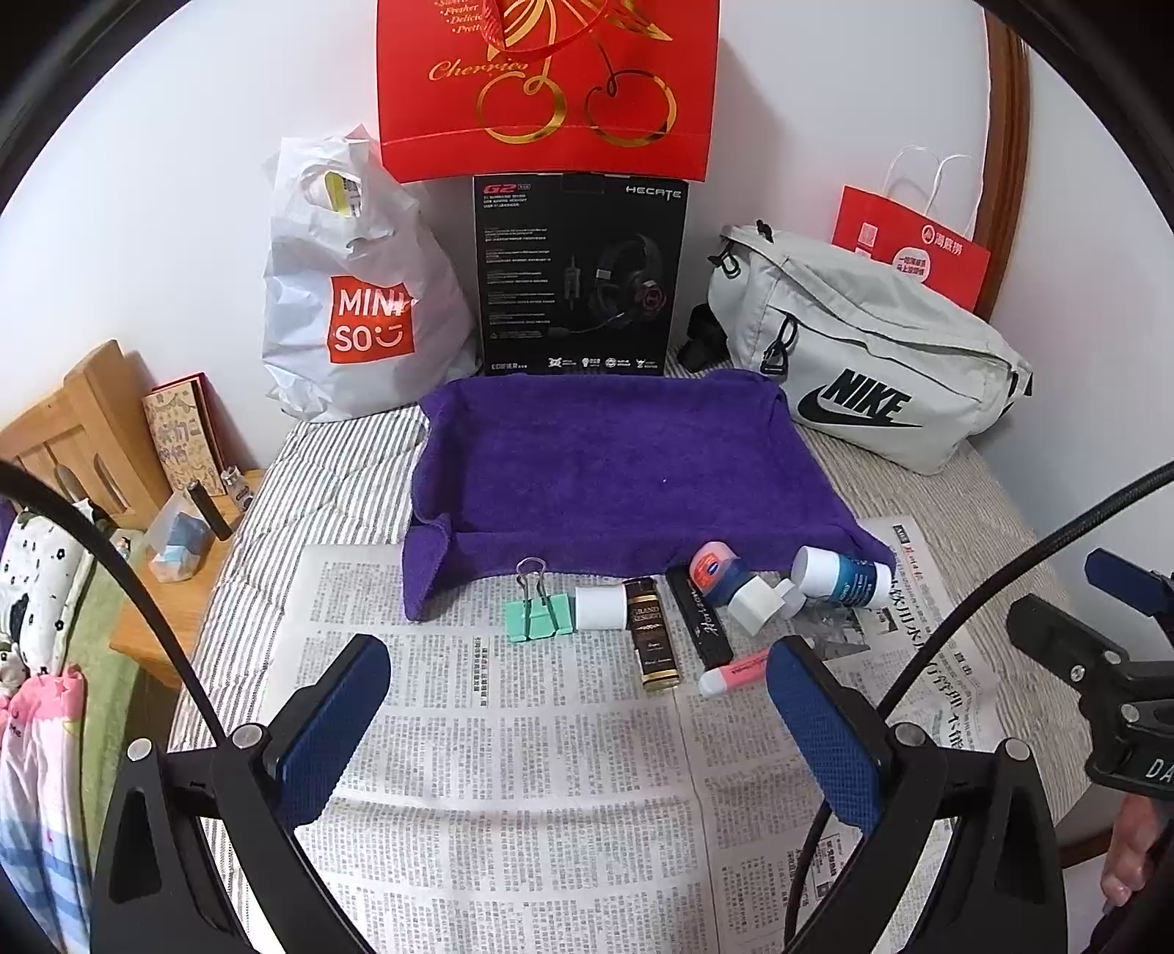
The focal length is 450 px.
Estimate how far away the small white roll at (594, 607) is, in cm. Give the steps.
True size ≈ 3.1 cm
Edge pixels: (575, 608), (626, 606)
Apparent size = √((626 - 575)² + (608 - 606)²) = 51 px
Distance from the camera = focal length · true size / apparent size = 450 · 3.1 / 51 = 27.4 cm
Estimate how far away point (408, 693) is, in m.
0.248
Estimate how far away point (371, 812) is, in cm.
19.1
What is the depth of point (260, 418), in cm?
58.6
